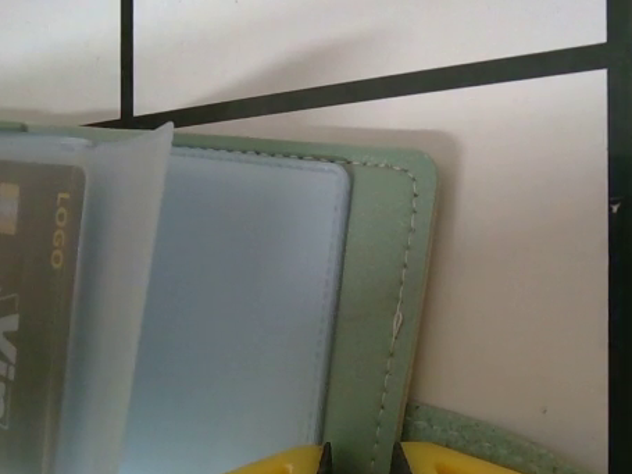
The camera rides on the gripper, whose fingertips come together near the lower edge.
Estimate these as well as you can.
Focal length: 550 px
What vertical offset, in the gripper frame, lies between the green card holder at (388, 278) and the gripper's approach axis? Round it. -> Up by 0.03 meters
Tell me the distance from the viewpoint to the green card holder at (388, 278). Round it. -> 0.09 meters
